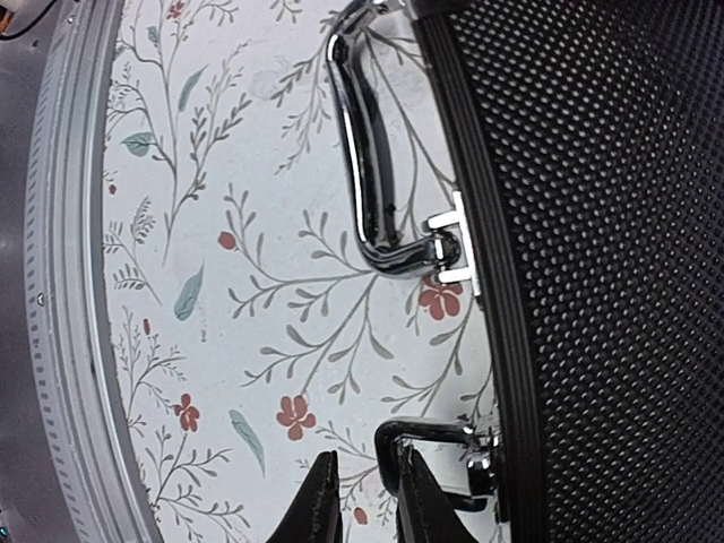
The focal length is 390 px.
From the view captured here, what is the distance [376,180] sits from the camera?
0.131m

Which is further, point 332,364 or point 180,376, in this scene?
point 180,376

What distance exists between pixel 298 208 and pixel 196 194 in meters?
0.058

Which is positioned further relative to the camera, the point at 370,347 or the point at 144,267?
the point at 144,267

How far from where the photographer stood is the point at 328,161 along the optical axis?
5.58 inches

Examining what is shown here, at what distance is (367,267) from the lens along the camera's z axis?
135 millimetres

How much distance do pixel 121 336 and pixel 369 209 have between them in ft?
0.518

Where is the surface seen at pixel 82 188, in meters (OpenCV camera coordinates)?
(-0.189, -0.054, 0.208)

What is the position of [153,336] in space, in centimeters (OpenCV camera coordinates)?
(-10.7, 3.4, 17.3)

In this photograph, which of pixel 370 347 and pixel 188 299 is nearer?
pixel 370 347

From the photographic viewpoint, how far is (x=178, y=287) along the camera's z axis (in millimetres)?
167

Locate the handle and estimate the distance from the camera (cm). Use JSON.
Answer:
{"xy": [362, 170], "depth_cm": 13.1}

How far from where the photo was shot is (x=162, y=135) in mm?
178

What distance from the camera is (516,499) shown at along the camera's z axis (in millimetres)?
56

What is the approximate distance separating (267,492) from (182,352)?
7.5 centimetres

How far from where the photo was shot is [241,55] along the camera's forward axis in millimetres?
162

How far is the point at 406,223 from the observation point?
130mm

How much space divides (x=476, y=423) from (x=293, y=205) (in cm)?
10.4
